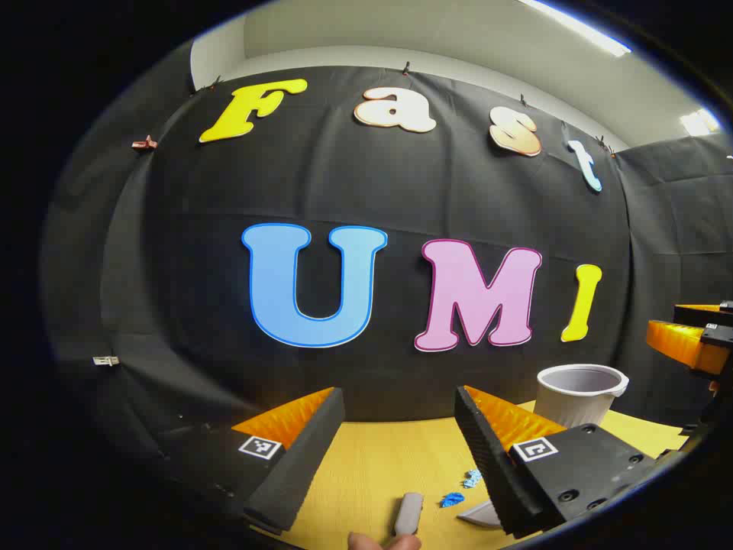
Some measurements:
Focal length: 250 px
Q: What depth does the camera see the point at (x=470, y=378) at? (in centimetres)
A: Approx. 52.7 cm.
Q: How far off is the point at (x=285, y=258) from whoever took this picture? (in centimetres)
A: Approx. 44.2 cm.
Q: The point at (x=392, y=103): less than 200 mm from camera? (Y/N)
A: N.
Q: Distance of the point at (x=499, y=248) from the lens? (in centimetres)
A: Approx. 48.5 cm.
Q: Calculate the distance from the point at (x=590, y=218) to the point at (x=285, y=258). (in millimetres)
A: Approx. 844 mm.
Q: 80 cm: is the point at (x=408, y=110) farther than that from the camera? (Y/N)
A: N.
